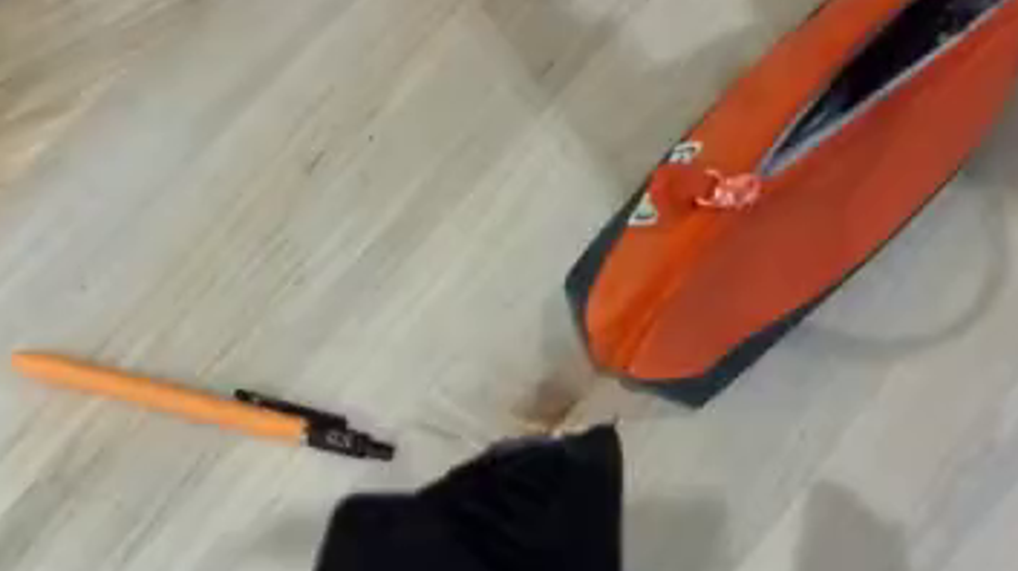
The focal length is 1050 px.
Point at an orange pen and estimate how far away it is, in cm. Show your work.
Pixel: (206, 405)
Edges: (14, 360), (394, 445)
Apparent size = √((394 - 14)² + (445 - 360)²) = 389 px
True size ≈ 14.4 cm
Depth = focal length · true size / apparent size = 1050 · 14.4 / 389 = 38.9 cm
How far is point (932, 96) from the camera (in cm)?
36.5
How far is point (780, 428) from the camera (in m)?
0.43
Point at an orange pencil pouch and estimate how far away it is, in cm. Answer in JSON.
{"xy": [823, 151], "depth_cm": 34.6}
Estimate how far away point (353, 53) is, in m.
0.44
